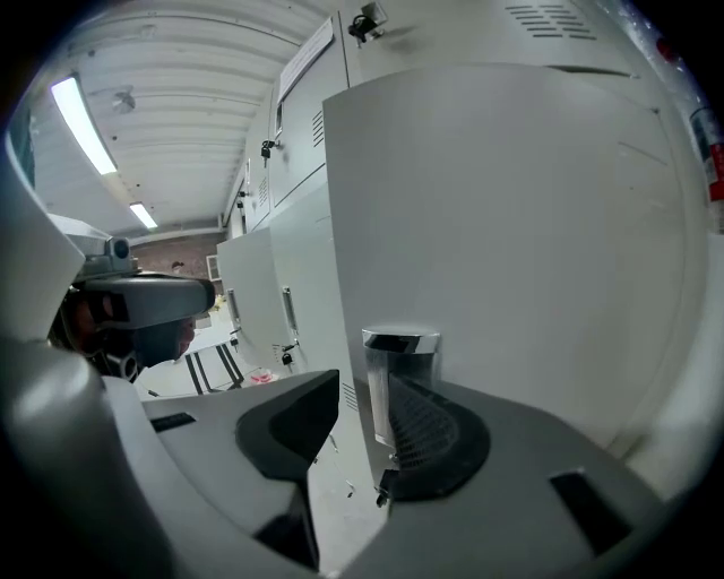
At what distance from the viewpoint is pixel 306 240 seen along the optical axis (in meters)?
0.263

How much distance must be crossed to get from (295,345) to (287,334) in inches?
2.45

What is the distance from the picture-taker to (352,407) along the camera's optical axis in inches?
10.93

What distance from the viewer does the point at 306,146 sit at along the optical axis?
22.4 centimetres

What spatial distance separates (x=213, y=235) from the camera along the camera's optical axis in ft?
10.468

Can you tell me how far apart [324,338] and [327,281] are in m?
0.107

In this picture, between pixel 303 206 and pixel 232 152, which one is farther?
pixel 232 152

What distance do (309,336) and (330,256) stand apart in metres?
0.177

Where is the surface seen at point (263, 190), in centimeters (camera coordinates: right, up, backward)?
(-26.6, 25.7, -37.5)

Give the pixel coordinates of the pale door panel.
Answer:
(510, 225)

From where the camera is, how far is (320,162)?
207mm

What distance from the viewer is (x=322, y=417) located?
8.1cm

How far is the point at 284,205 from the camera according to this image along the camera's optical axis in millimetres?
301

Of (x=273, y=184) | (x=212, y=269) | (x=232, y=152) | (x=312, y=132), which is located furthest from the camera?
(x=212, y=269)

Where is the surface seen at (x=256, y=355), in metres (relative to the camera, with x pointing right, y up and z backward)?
(-0.351, -0.219, -0.480)

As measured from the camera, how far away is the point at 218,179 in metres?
1.951

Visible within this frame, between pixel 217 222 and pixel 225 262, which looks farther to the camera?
pixel 217 222

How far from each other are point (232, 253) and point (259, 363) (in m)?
0.355
